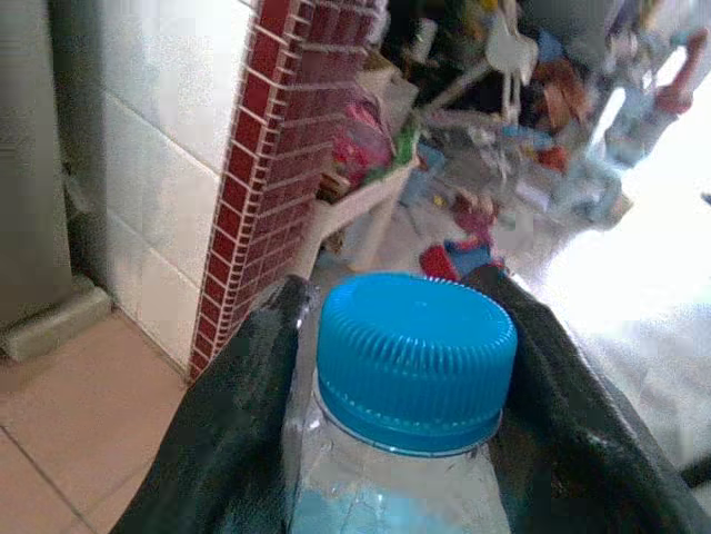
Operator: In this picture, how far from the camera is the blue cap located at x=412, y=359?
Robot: 59 millimeters.
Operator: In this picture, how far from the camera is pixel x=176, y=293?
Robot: 860 millimeters.
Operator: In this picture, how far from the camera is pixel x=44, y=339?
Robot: 878 millimeters.
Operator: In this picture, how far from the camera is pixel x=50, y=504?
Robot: 746 millimeters.
